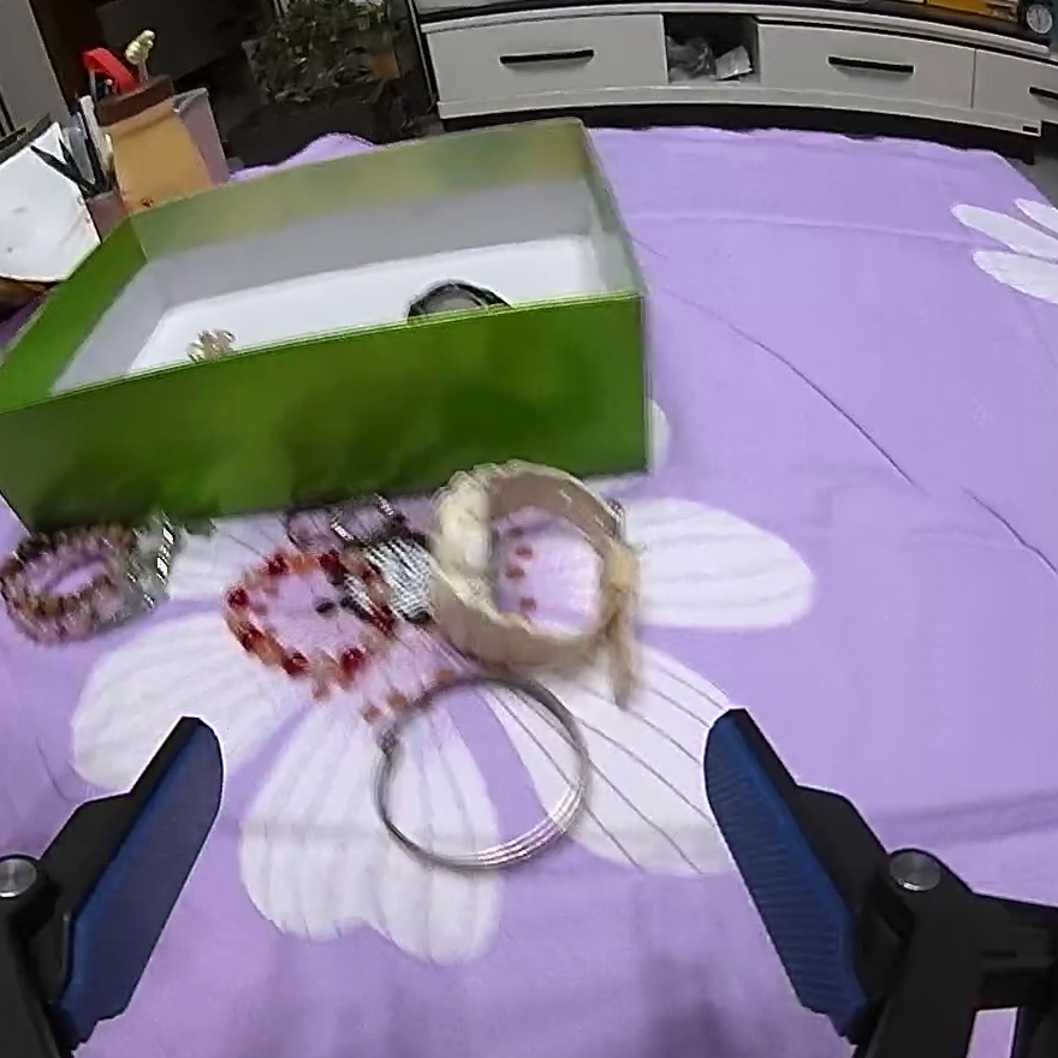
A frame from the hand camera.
Operator: Taking depth into account, what's the distance between the watch at [468, 617] and the purple cloth at [949, 519]? Roughly is fine. Say it as you would aloud.
Robot: seventeen centimetres
Operator: What does the watch at [468, 617] measure across? Roughly is fine. Say it as you would aloud.
Robot: six centimetres
Operator: How far does the watch at [468, 617] lie from the point of view of this shot? Roughly is fine. Say it as you would aloud.
Robot: twenty centimetres
